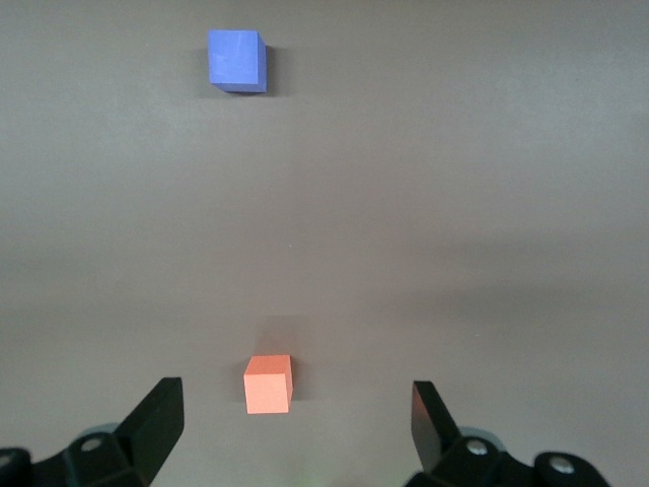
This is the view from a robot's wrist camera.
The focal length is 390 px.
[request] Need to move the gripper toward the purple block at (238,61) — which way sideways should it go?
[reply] left
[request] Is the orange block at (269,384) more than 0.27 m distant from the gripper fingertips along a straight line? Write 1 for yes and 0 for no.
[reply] 1
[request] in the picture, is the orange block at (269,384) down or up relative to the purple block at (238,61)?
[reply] down
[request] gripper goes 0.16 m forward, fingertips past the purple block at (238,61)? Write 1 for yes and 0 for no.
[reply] 0
